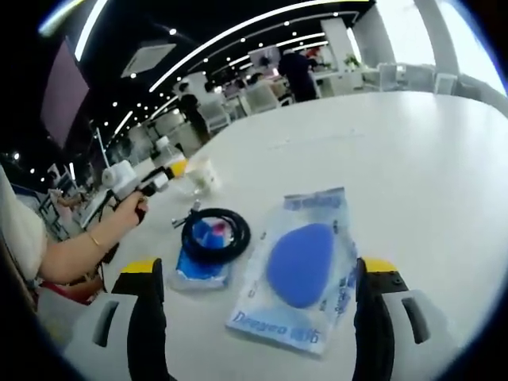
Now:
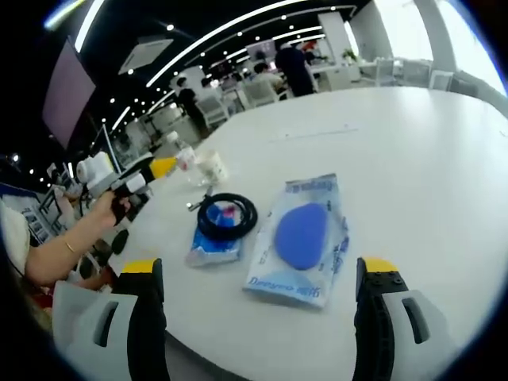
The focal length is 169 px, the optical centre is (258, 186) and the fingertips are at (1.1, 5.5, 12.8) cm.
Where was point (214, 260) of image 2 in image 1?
[198, 287]
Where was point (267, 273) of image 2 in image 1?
[257, 309]
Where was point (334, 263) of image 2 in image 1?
[339, 301]
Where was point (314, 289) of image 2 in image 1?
[313, 331]
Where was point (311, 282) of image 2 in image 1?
[309, 323]
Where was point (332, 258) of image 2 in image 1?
[338, 294]
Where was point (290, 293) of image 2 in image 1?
[283, 338]
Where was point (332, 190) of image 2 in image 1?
[339, 207]
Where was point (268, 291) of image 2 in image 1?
[255, 333]
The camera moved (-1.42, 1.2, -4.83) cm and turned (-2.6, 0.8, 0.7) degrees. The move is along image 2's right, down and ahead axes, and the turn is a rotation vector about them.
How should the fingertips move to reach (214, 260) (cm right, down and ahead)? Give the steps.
In image 1: (198, 287)
Lens distortion: too large to triangulate
Depth ≈ 24.3 cm
Right of the camera ≈ -6.9 cm
Down from the camera ≈ 11.7 cm
Offset = (right, down, depth) - fingertips = (-6.9, 11.7, 24.3) - (1.1, 5.5, 12.8) = (-8.0, 6.2, 11.5) cm
Is that point where the fingertips would close? no
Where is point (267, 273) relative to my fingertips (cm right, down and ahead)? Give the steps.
In image 1: (257, 309)
Lens distortion: too large to triangulate
Depth ≈ 20.4 cm
Right of the camera ≈ 1.3 cm
Down from the camera ≈ 11.6 cm
Offset = (right, down, depth) - fingertips = (1.3, 11.6, 20.4) - (1.1, 5.5, 12.8) = (0.2, 6.1, 7.6) cm
Is that point where the fingertips would close? no
